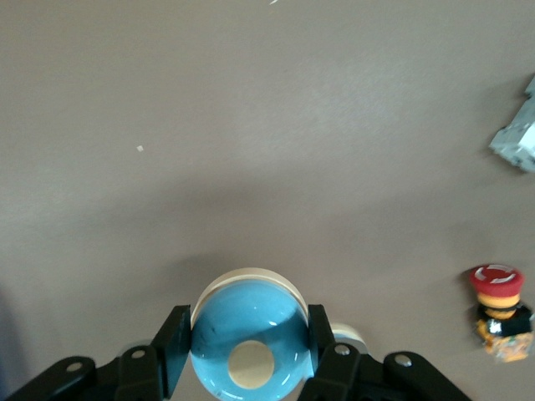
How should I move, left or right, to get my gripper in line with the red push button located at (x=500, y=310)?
Hmm, right.
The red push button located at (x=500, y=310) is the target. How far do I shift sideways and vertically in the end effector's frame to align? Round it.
The gripper should go 0.21 m right and 0.04 m down.
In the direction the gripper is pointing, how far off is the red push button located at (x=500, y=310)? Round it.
Approximately 0.10 m.
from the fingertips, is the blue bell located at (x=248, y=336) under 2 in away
yes
